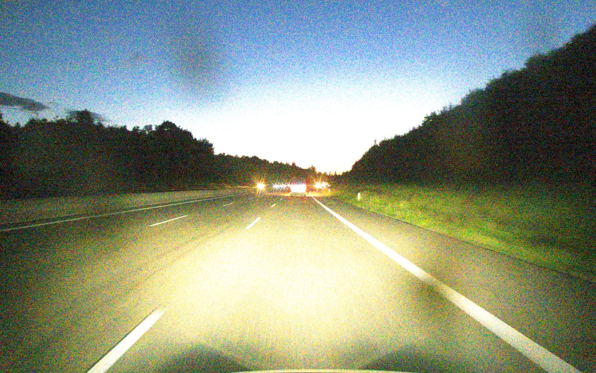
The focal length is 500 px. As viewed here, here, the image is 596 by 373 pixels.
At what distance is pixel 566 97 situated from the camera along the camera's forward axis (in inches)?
1266

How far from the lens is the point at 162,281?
780 cm

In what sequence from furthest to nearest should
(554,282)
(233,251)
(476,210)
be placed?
(476,210) → (233,251) → (554,282)

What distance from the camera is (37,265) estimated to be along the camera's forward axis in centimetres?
921

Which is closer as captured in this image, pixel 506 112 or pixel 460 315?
pixel 460 315

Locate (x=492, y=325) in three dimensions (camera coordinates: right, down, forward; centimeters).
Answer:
(210, 150, 556)

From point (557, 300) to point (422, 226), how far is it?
12734 mm

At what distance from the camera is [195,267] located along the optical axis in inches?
354

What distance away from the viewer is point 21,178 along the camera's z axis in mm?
73208

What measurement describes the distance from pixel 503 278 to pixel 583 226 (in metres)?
7.80

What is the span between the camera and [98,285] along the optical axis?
739 centimetres

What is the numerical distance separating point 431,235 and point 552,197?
5.40 m

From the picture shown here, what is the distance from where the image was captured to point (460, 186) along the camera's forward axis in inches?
1180

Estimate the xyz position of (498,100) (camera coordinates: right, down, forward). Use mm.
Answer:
(20608, -8337, 52658)

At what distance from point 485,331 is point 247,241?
882 cm

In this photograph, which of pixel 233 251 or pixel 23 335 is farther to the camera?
pixel 233 251

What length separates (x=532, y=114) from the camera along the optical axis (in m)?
35.5

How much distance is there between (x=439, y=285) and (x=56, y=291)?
5607 mm

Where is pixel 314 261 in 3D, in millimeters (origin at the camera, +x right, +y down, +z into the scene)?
(237, 1501, 10102)

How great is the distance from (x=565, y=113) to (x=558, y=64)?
18076 mm

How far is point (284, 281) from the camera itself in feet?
26.0

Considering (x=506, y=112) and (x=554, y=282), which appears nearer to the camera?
(x=554, y=282)

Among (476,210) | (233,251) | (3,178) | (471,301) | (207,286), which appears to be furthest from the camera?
(3,178)
